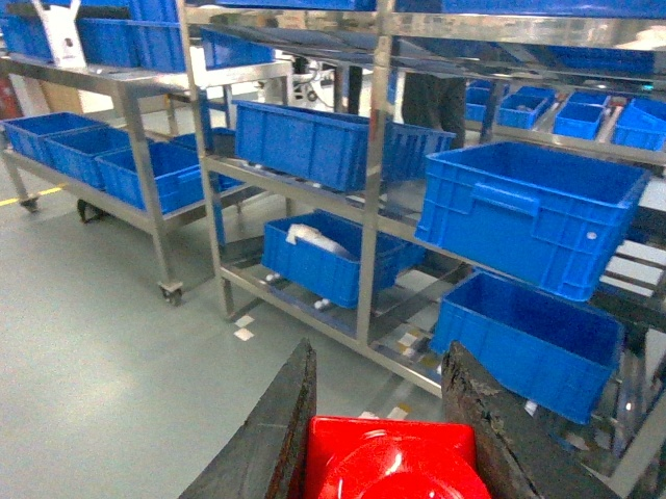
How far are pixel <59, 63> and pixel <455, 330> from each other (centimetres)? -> about 182.5 centimetres
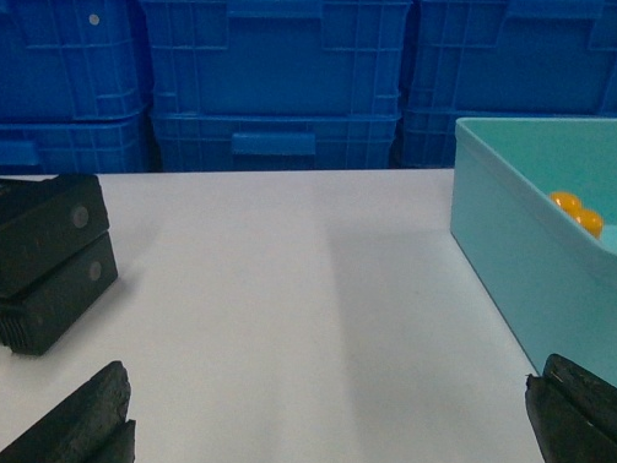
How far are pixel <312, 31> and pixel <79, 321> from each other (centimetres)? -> about 40.1 centimetres
